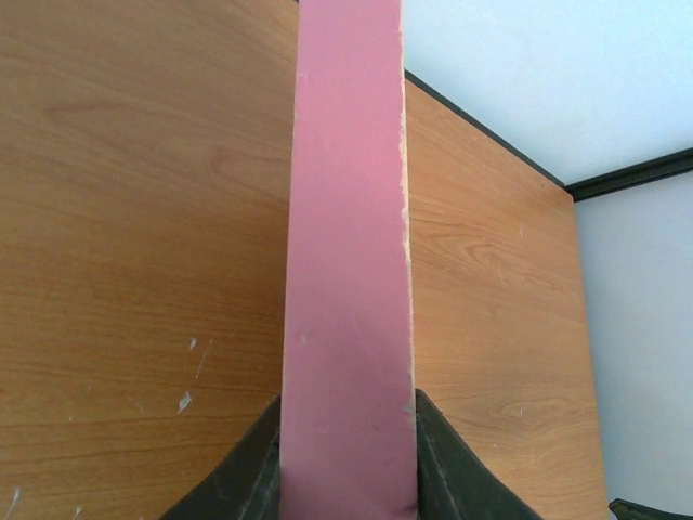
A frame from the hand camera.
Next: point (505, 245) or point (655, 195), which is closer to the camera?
point (505, 245)

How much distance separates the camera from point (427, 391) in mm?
431 mm

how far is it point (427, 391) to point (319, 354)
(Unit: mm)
387 mm

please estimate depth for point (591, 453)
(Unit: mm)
644 mm

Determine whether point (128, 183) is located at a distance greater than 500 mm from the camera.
no

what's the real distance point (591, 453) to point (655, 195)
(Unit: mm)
447 mm

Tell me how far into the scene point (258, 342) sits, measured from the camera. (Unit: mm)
321 mm

